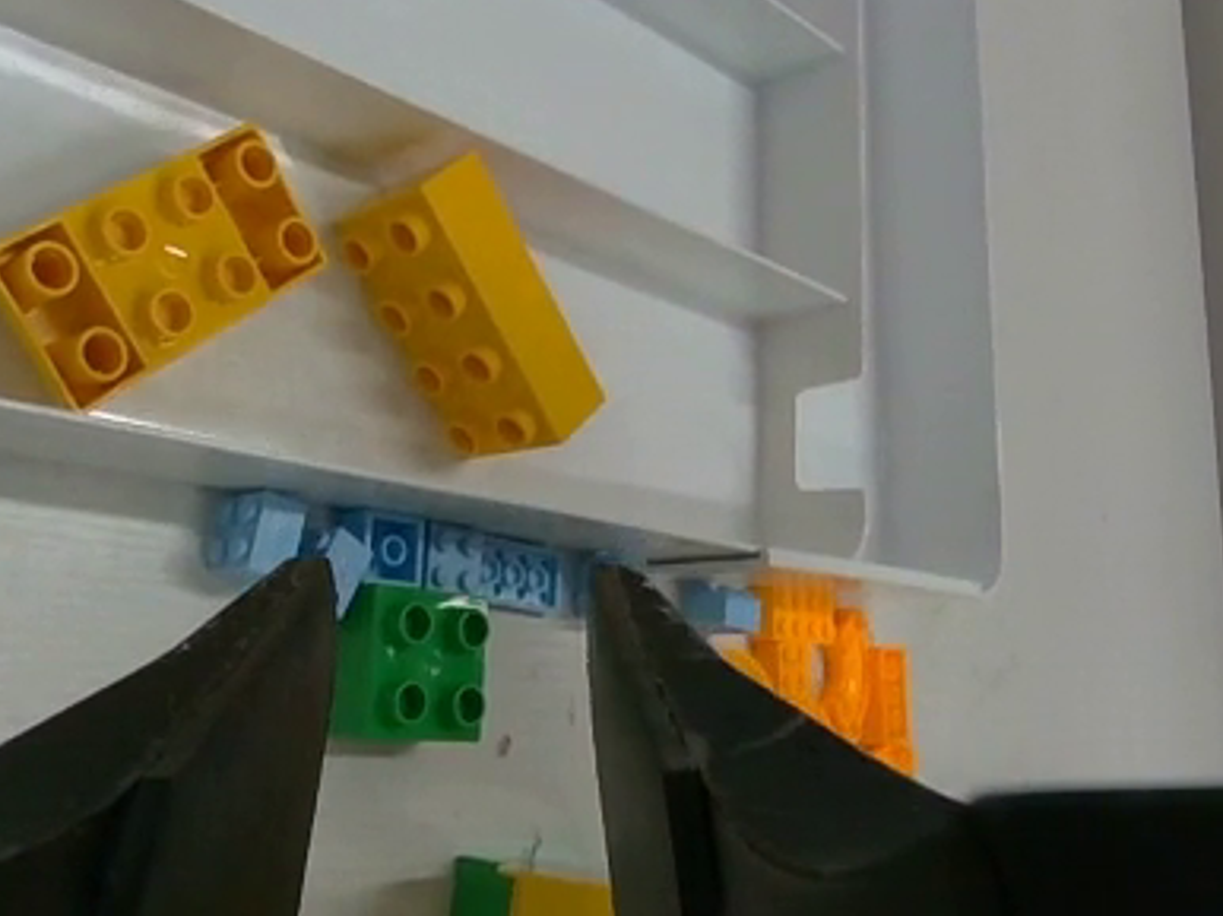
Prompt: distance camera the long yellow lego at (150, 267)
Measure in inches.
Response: 8.6 in.

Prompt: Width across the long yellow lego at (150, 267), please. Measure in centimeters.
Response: 3.1 cm.

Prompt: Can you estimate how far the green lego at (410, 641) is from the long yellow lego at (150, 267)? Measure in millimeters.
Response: 88 mm.

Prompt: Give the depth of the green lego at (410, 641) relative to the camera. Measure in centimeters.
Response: 25.0 cm.

